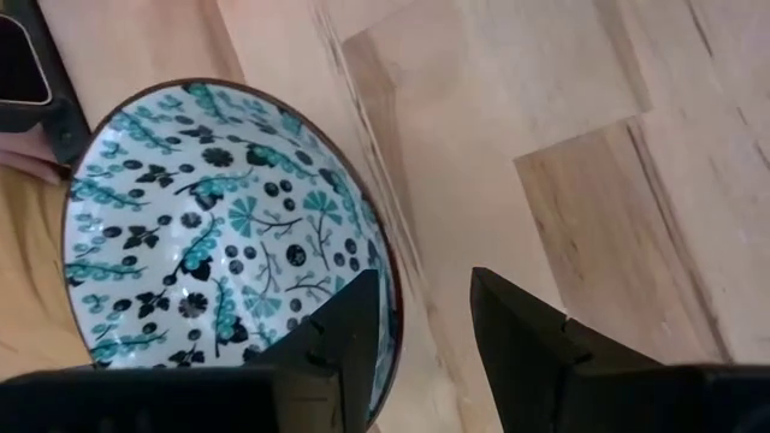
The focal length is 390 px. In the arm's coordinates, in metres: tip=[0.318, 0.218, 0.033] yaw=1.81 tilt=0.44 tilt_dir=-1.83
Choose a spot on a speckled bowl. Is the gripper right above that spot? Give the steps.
Speckled bowl: at (223, 229)
Spot straight below the gripper: (460, 252)
Gap right in the image ≈ -0.088 m
Gap up in the image ≈ 0.006 m
Image right, in the arm's axes = (cos(yaw), sin(yaw)) = (cos(1.81), sin(1.81)) = (-0.237, 0.972)
Image up, in the arm's axes = (-sin(yaw), cos(yaw)) = (-0.972, -0.237)
Move = gap right * image right + gap up * image up = -0.088 * (-0.237, 0.972) + 0.006 * (-0.972, -0.237) = (0.015, -0.087) m
New position = tip + move = (0.318, 0.218) + (0.015, -0.087) = (0.333, 0.131) m
Length of the move = sqrt(0.015^2 + (-0.087)^2) = 0.088 m
Lined up (within 0.02 m)? 0.088 >= 0.02, so no
